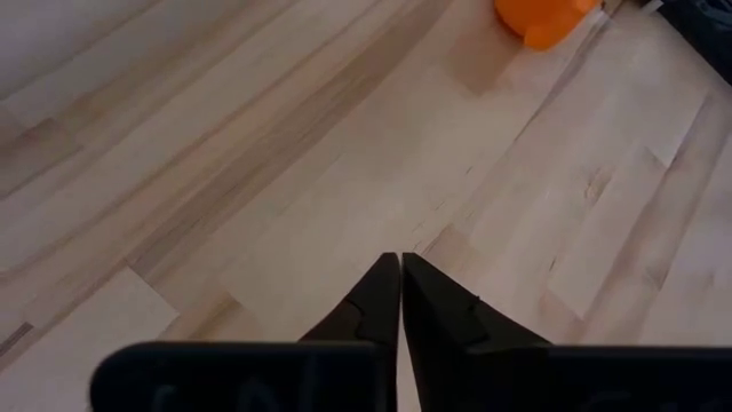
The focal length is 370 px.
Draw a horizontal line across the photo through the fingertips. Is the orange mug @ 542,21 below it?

No.

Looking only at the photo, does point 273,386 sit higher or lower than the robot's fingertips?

In the photo, point 273,386 appears lower than the robot's fingertips.

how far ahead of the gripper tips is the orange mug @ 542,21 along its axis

Looking down the gripper's axis, the fingertips are behind the orange mug @ 542,21 by 25 centimetres.

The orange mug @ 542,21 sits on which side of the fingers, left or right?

To bring the tool in line with the orange mug @ 542,21, nudge it right.

